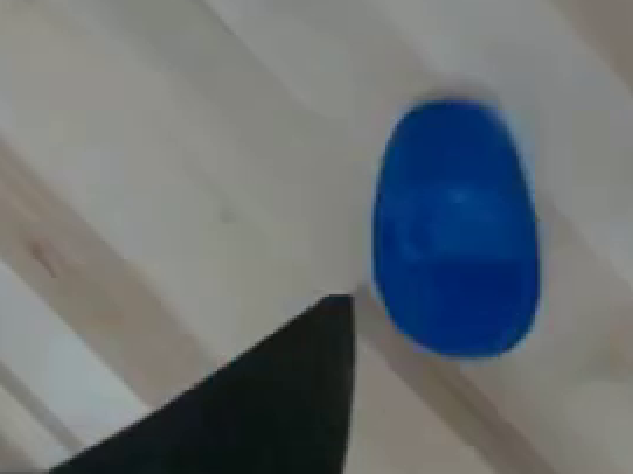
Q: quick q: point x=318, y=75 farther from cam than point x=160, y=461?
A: Yep
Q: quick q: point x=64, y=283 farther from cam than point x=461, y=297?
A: Yep
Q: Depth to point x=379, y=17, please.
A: It's 25.4 cm away.
